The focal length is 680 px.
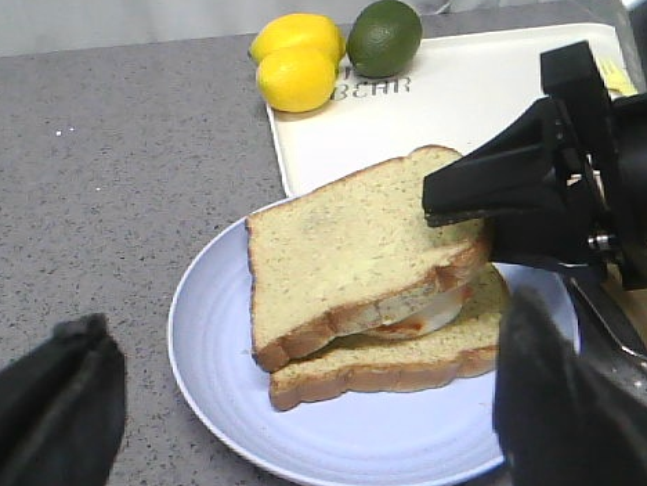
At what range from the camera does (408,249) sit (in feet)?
1.139

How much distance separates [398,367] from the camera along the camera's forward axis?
35.6 centimetres

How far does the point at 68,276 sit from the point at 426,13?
52.3cm

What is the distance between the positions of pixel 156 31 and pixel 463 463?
589 mm

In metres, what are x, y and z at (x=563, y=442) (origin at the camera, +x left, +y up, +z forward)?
(-0.031, -0.026, 0.091)

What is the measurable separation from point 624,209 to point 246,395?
207 millimetres

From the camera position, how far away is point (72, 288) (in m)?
0.445

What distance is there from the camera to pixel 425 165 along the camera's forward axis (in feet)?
1.246

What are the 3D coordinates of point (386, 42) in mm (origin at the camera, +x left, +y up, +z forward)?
(-58, 184, 616)

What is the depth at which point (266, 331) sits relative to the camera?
0.352m

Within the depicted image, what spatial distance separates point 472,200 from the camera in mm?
307

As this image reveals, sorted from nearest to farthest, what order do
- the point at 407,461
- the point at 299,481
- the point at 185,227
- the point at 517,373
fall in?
the point at 517,373 → the point at 299,481 → the point at 407,461 → the point at 185,227

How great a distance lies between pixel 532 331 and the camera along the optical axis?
0.330 feet

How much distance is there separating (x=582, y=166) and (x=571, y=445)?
22.7cm

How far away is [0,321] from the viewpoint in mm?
424

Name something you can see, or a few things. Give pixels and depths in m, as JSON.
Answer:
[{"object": "bread", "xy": [351, 241], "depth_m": 0.366}, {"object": "white tray", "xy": [462, 82], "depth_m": 0.643}, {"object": "bottom slice", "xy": [393, 364], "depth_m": 0.356}, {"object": "pale blue plate", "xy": [338, 435], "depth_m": 0.350}]

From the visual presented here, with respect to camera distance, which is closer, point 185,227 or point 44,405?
point 44,405

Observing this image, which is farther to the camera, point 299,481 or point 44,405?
point 299,481
